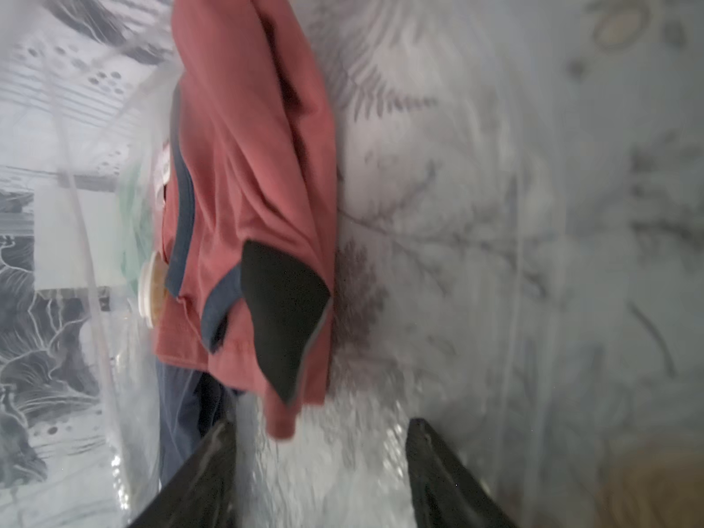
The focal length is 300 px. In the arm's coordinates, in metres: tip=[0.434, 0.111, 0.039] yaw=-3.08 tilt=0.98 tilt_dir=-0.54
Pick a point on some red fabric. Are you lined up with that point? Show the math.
Red fabric: pixel (258, 150)
Where the gripper would land if lowered vertically: (376, 412)
Gap right in the image ≈ -0.018 m
Gap up in the image ≈ 0.088 m
Image right, in the arm's axes = (cos(yaw), sin(yaw)) = (cos(-3.08), sin(-3.08)) = (-0.998, -0.062)
Image up, in the arm's axes = (-sin(yaw), cos(yaw)) = (0.062, -0.998)
Move = gap right · image right + gap up · image up = -0.018 · (-0.998, -0.062) + 0.088 · (0.062, -0.998) = (0.023, -0.087) m
Target = tip + move = (0.434, 0.111) + (0.023, -0.087) = (0.457, 0.024) m
Length of the move = √(0.023² + (-0.087)²) = 0.090 m
Lined up (within 0.02 m)? 0.090 ≥ 0.02, so no
